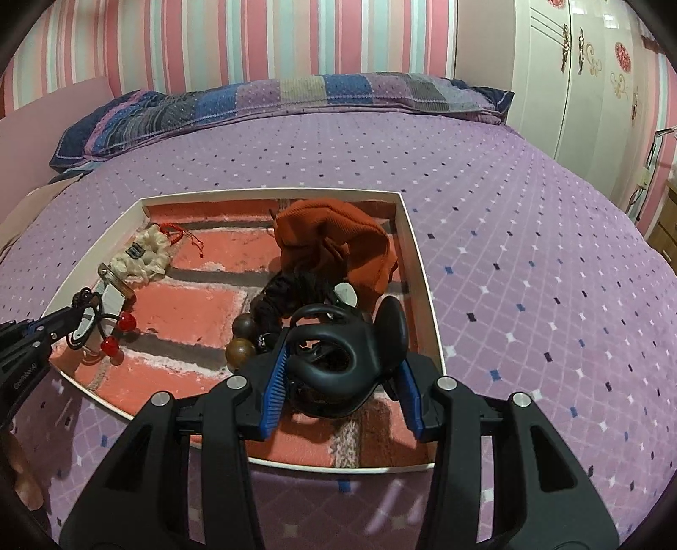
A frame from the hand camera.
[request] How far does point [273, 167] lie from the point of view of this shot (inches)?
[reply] 15.2
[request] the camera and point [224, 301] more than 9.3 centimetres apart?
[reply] Yes
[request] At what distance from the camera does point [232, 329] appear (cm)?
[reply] 15.6
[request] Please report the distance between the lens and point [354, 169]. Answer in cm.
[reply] 37.5
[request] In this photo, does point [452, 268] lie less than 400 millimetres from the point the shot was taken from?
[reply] Yes
